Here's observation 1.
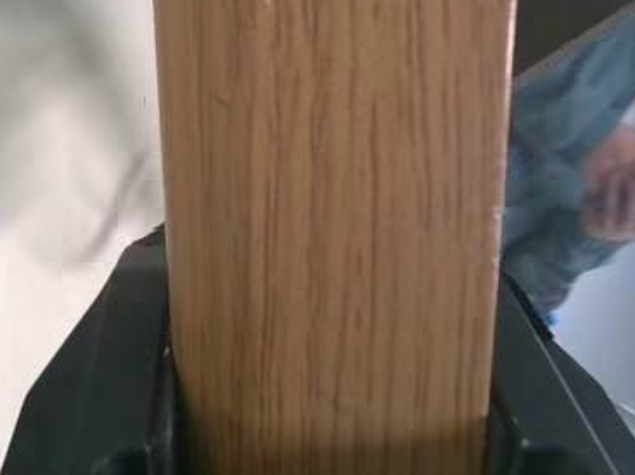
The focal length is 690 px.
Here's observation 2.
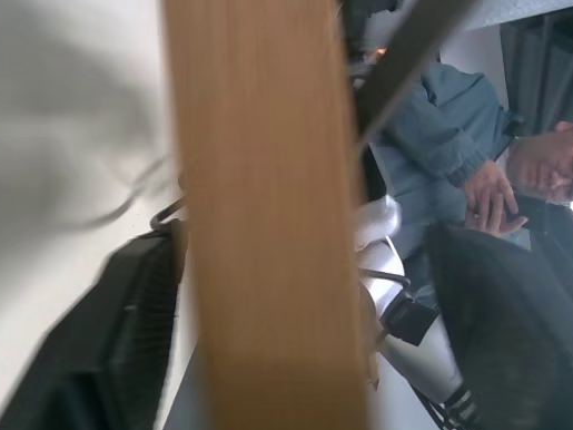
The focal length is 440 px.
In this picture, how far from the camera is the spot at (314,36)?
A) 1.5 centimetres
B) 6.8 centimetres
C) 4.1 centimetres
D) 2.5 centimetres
B) 6.8 centimetres
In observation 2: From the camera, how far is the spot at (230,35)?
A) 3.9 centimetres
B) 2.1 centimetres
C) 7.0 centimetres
C) 7.0 centimetres
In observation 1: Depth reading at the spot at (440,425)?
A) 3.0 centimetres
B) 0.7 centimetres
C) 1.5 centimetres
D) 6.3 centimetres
D) 6.3 centimetres
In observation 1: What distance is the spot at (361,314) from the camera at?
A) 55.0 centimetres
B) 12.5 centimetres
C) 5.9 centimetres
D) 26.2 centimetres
C) 5.9 centimetres
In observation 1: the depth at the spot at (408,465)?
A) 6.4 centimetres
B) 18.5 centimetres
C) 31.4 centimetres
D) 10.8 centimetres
A) 6.4 centimetres
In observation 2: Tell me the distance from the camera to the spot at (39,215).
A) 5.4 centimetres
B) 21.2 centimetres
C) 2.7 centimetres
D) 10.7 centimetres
B) 21.2 centimetres
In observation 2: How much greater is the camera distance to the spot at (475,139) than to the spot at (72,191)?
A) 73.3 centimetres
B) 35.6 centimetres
A) 73.3 centimetres
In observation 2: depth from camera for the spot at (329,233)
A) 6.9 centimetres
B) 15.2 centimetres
A) 6.9 centimetres
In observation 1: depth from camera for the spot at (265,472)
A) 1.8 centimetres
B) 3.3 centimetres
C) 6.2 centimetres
C) 6.2 centimetres
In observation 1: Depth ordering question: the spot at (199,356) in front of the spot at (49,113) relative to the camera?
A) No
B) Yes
B) Yes
